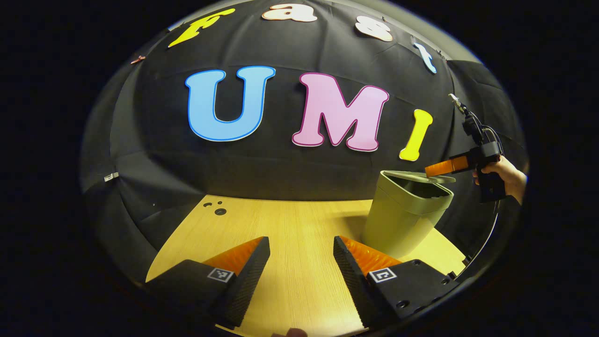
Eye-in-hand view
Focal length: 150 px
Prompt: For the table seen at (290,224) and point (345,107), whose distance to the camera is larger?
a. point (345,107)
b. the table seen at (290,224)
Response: b. the table seen at (290,224)

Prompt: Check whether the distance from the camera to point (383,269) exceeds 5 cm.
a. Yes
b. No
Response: a. Yes

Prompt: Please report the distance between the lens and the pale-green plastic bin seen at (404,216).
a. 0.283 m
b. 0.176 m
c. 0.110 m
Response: a. 0.283 m

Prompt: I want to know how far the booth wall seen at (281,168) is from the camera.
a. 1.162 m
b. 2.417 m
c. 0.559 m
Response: c. 0.559 m

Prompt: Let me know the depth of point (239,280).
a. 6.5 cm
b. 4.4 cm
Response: a. 6.5 cm

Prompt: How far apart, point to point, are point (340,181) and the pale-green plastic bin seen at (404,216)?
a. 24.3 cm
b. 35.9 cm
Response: b. 35.9 cm

